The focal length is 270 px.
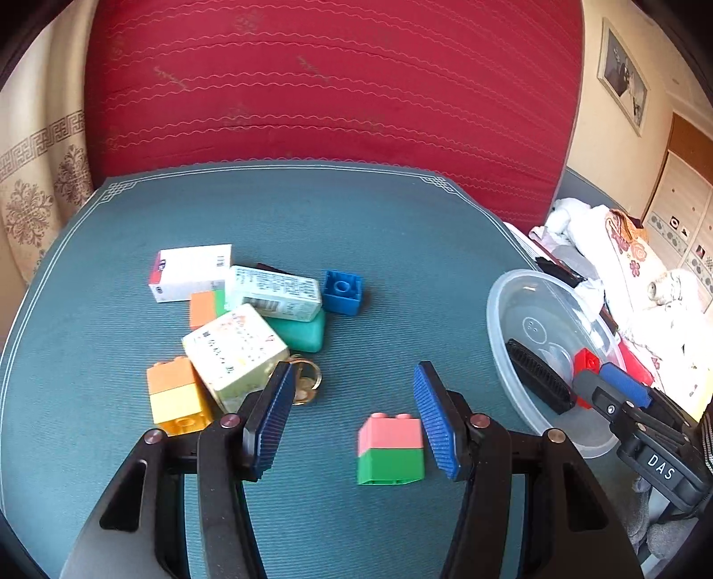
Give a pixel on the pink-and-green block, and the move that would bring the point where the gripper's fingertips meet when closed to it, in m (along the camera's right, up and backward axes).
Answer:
[390, 448], offset (0.022, -0.048, -0.002)

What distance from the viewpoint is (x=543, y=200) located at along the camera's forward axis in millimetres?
900

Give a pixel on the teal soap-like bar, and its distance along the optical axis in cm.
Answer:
[301,332], 19.5 cm

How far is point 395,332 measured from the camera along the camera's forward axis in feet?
0.756

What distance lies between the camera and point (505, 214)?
0.863 meters

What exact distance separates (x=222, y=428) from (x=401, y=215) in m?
0.371

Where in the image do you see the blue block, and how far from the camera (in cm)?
[342,292], 22.4 cm

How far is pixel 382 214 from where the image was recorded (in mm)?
375

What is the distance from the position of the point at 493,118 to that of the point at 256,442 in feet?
2.985

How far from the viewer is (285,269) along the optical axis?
0.261m

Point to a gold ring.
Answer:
(308, 379)

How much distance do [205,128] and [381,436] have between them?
609mm

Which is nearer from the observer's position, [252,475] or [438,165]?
[252,475]

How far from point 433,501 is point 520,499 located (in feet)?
0.252

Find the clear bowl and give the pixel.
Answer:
(499, 330)

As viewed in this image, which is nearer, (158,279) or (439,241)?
(158,279)

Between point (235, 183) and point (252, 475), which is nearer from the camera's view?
point (252, 475)

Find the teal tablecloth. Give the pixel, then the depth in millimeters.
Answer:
(285, 214), 332 millimeters

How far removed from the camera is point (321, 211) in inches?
13.88

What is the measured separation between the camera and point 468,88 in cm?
52.9

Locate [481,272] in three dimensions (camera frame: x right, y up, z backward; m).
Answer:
(0.167, 0.032, -0.322)

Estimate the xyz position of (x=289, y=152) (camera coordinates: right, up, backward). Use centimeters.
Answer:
(-13.5, 32.0, -53.1)

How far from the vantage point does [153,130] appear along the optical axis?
0.379 metres
